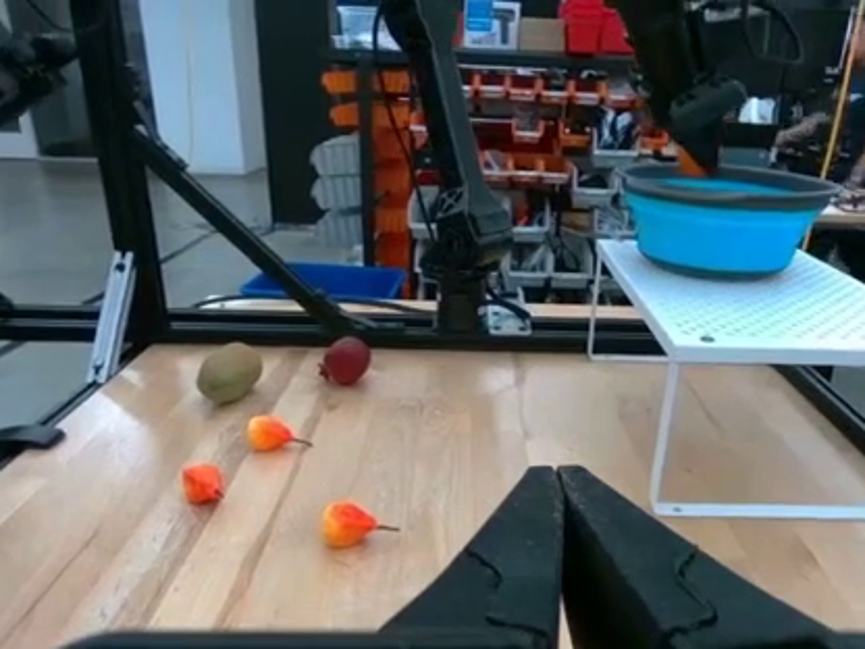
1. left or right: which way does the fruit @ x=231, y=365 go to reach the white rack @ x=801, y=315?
Right.
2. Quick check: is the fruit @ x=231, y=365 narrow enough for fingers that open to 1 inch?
No.
